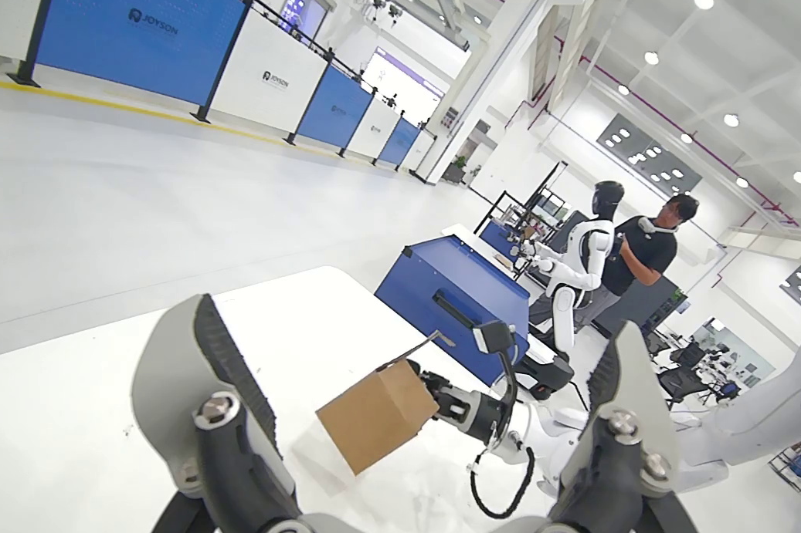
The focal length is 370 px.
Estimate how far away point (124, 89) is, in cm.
278.6
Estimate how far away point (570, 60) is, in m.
5.712
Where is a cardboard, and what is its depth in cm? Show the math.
Pixel: (389, 405)
Edges: (357, 383), (400, 445)
Size in the image = √((400 - 357)² + (445 - 383)²) = 75 px
True size ≈ 8.5 cm
Depth = focal length × true size / size in the image = 370 × 8.5 / 75 = 41.9 cm
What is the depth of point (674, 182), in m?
6.366
